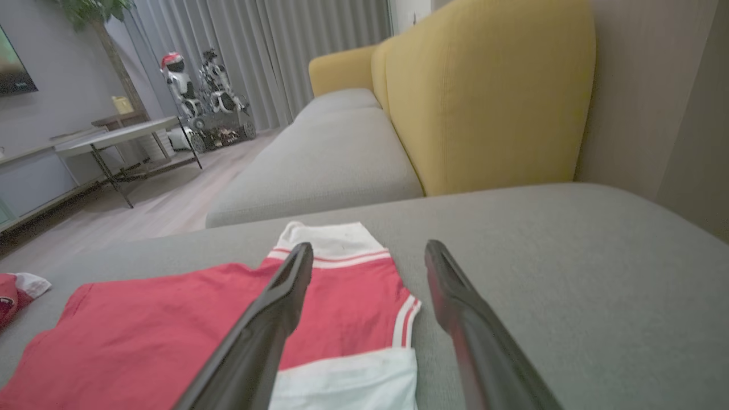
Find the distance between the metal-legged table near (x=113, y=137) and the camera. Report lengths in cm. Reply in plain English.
Around 177 centimetres.
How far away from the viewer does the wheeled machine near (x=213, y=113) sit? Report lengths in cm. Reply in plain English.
That's 315 centimetres.
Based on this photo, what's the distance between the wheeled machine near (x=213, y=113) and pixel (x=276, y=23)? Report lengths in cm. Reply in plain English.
It comes to 128 centimetres.
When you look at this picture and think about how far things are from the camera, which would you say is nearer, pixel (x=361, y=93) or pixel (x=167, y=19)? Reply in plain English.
Pixel (x=361, y=93) is nearer the lens.
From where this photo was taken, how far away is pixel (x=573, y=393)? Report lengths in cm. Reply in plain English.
19 centimetres from the camera.
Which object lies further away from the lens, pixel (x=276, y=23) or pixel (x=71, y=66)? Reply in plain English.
Probably pixel (x=276, y=23).
